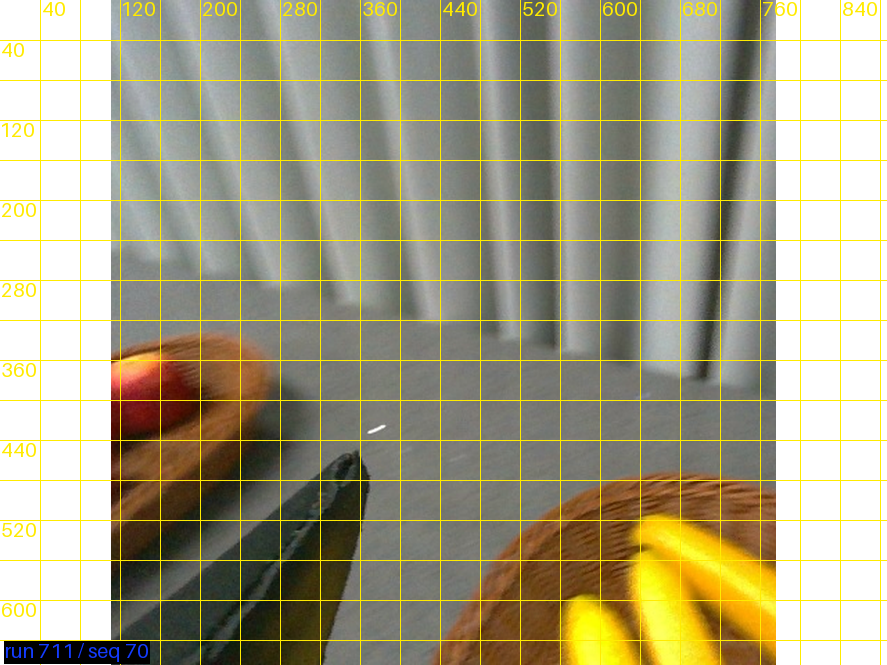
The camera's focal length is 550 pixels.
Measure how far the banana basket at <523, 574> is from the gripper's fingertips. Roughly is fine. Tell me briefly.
Close to 26 centimetres.
